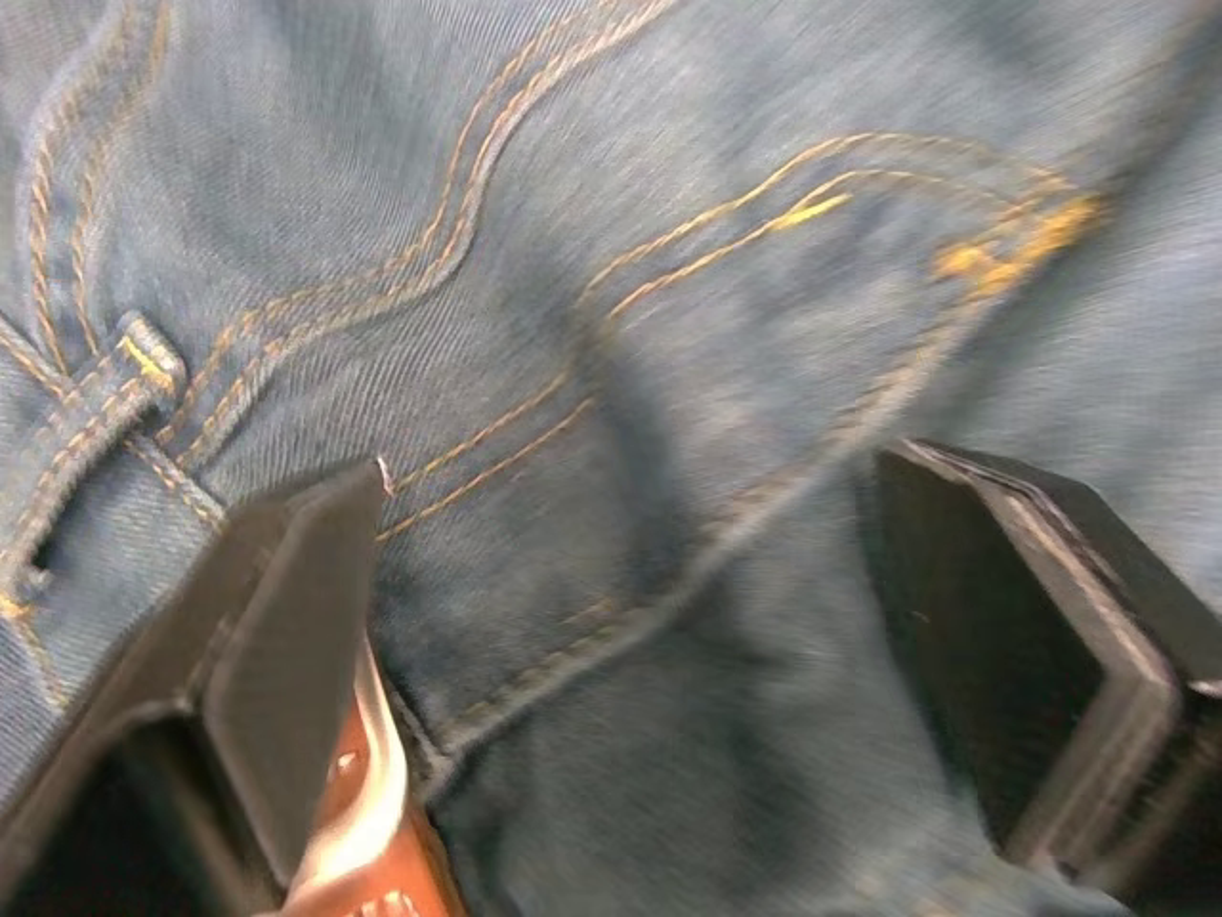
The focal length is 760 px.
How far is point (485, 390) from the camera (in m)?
0.114
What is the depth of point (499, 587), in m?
0.108
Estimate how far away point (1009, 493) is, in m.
0.074
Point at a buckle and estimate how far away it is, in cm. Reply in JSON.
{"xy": [1062, 658], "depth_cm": 6.2}
